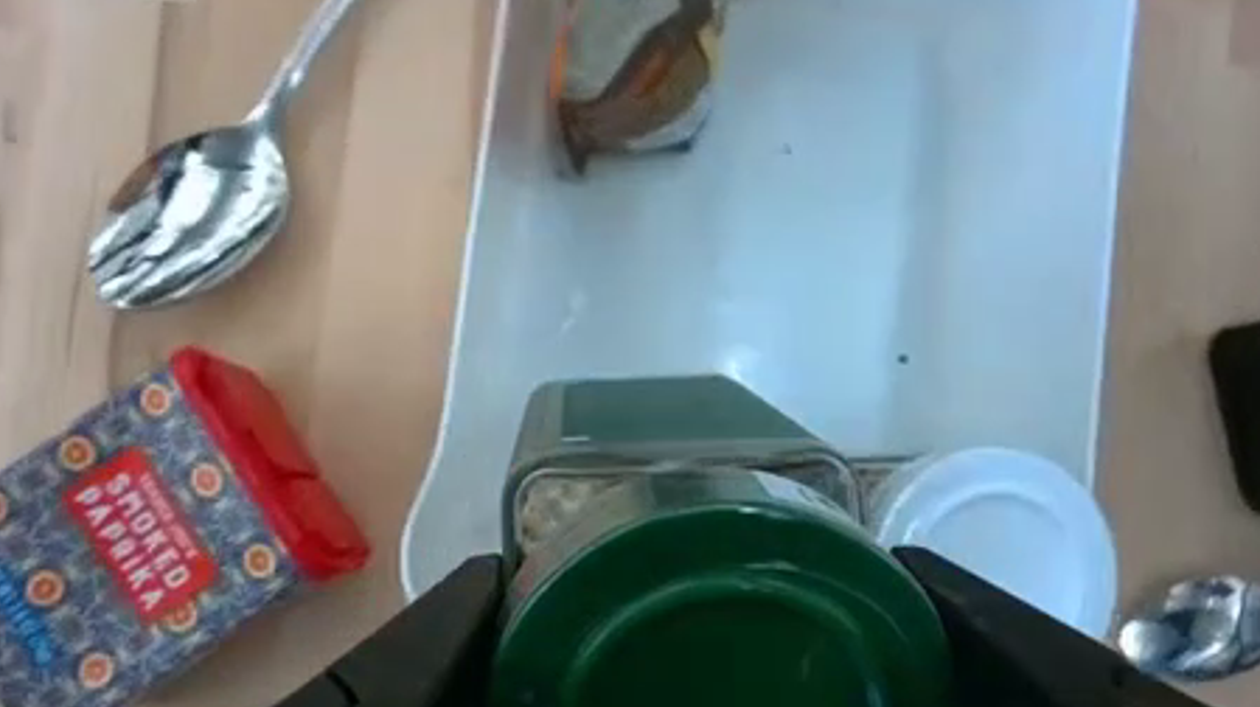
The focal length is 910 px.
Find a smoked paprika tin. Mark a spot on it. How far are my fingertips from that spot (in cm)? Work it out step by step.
Where the fingertips would meet: at (693, 591), depth ≈ 11.0 cm
Smoked paprika tin: at (161, 523), depth ≈ 21.0 cm
Forward = object depth − fingertip depth = 21.0 − 11.0 = 10.0 cm
Right of the fingertips ≈ -11.4 cm
Down from the fingertips ≈ 0.2 cm
Total distance = √(forward² + right² + down²) = √(10.0² + (-11.4)² + 0.2²) = 15.2 cm
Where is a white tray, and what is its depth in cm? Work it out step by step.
Position in the image: (854, 259)
Edges: (467, 256), (1109, 256)
Apparent span = 1109 − 467 = 642 px
Actual span ≈ 19.0 cm
Depth = focal length × actual span / apparent span = 910 × 19.0 / 642 = 26.9 cm
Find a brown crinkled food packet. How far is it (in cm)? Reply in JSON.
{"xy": [635, 63], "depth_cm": 22.0}
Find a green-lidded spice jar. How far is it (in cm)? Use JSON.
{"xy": [722, 685], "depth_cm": 8.0}
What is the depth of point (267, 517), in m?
0.207
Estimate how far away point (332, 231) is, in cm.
26.0
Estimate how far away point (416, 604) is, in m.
0.090
